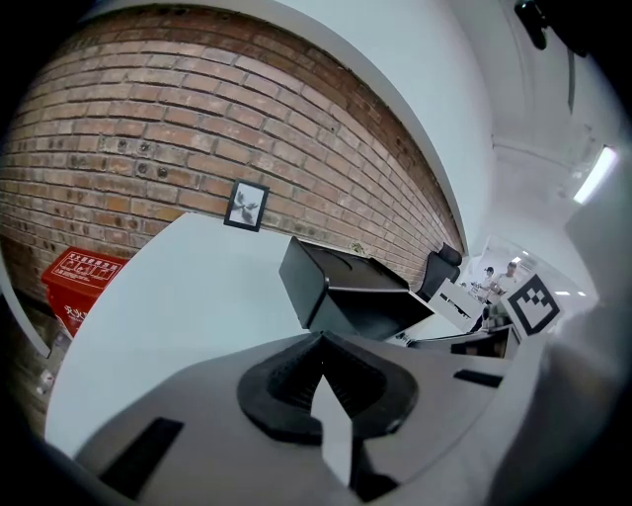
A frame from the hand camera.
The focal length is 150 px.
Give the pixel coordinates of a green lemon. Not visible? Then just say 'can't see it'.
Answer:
can't see it
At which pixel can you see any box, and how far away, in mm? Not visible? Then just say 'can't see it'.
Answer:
column 331, row 288, 173 millimetres
